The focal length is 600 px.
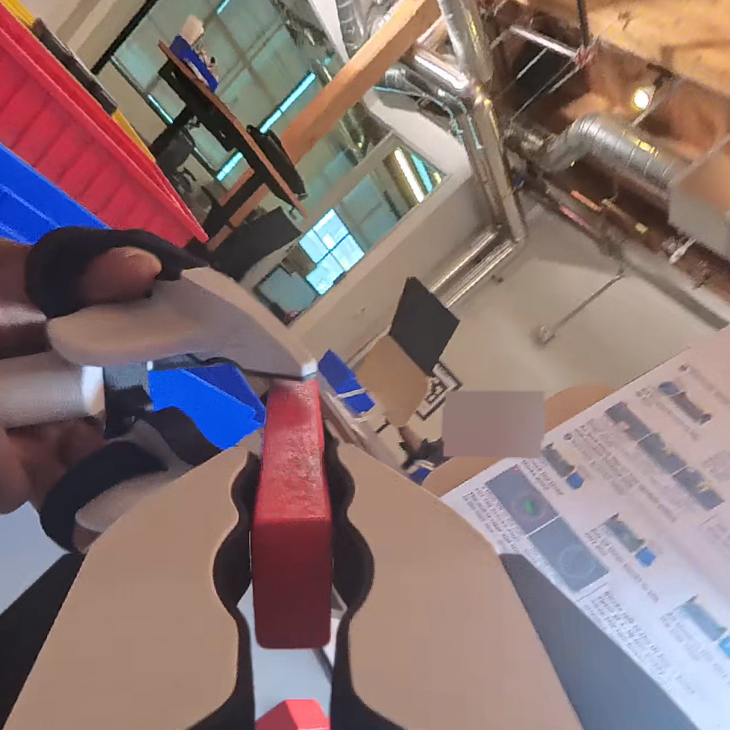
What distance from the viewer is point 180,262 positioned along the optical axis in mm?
184

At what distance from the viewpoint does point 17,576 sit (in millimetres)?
276

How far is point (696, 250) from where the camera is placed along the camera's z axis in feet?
13.619

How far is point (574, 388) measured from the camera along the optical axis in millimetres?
631

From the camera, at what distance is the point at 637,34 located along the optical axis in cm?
393.5

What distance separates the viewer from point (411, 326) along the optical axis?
2370 mm

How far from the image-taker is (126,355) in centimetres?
15.9

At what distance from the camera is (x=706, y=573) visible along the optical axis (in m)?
0.507
